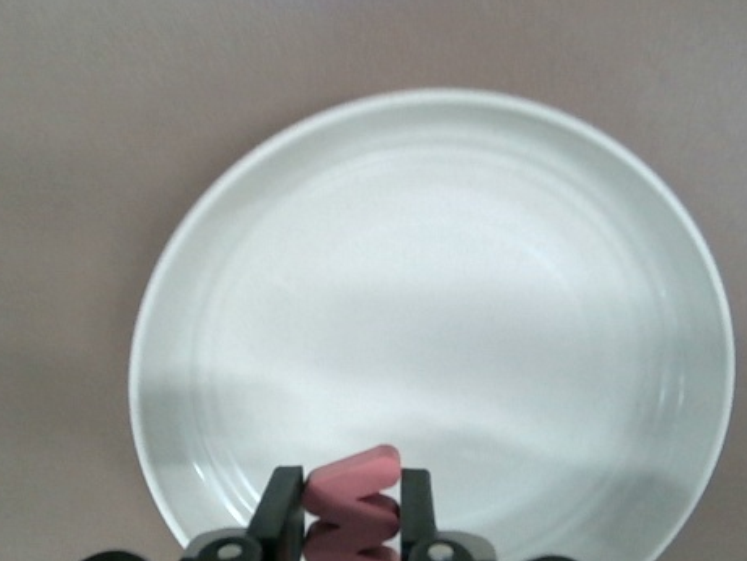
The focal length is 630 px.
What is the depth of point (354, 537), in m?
0.149
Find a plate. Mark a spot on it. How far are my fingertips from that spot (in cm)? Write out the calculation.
Where the fingertips would meet: at (355, 509), depth ≈ 16.4 cm
Plate: at (444, 274), depth ≈ 21.4 cm
Ahead = object depth - fingertip depth = 21.4 - 16.4 = 5.0 cm
Right of the fingertips ≈ 2.7 cm
Down from the fingertips ≈ -6.2 cm
Total distance = √(ahead² + right² + down²) = √(5.0² + 2.7² + (-6.2)²) = 8.4 cm
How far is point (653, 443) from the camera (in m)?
0.224
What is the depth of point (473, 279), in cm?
21.5
